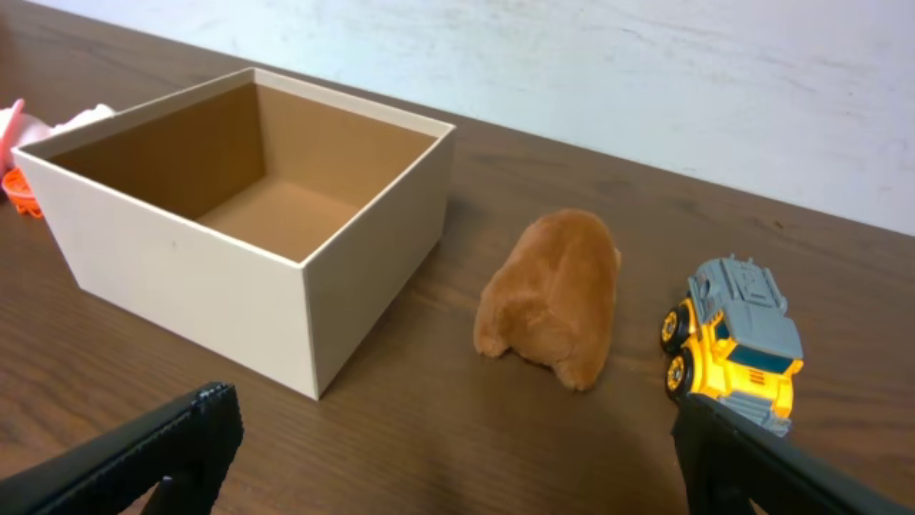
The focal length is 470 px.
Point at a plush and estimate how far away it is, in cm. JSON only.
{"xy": [548, 301], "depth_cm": 25.8}
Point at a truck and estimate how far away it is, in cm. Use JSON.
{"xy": [729, 334], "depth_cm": 25.5}
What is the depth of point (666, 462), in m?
0.261
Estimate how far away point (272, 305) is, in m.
0.221
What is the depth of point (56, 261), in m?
0.320
